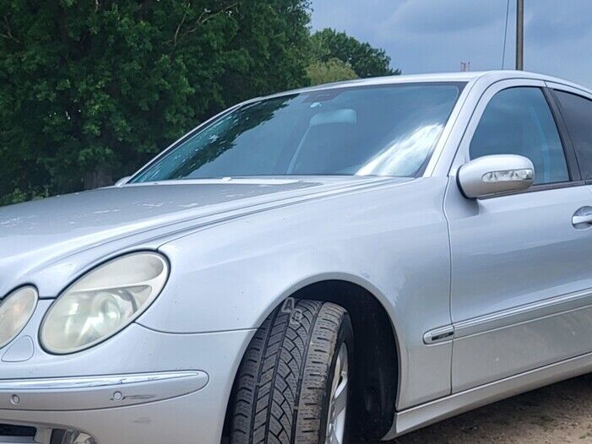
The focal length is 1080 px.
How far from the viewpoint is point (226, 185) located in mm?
4102

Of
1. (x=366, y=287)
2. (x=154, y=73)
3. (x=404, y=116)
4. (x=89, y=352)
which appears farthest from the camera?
(x=154, y=73)

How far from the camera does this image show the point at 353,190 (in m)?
3.67

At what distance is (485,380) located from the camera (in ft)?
13.1

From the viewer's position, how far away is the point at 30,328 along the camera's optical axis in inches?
113

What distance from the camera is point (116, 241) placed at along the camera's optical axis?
10.1 feet

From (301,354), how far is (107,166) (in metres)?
23.1

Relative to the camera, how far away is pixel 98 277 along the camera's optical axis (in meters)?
2.96

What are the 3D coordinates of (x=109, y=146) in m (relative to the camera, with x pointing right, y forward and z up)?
(-4.38, 25.56, 1.76)

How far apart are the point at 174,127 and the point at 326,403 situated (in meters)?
22.3

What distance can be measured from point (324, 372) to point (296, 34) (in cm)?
2817

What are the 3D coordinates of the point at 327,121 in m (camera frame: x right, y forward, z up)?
(0.13, 4.55, 0.42)

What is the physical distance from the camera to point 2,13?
24660 millimetres

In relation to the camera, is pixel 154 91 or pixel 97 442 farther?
pixel 154 91

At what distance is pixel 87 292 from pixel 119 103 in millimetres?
22405

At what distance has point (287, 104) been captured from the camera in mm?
4903

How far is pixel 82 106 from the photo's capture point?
25.1 meters

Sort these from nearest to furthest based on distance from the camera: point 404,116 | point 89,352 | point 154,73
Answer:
point 89,352, point 404,116, point 154,73

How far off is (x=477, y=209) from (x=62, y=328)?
1.74m

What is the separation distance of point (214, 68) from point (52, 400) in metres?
23.1

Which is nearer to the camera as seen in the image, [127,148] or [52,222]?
[52,222]

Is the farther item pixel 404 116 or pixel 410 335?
pixel 404 116

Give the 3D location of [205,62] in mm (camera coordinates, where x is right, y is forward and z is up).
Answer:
(-2111, 25603, 3711)
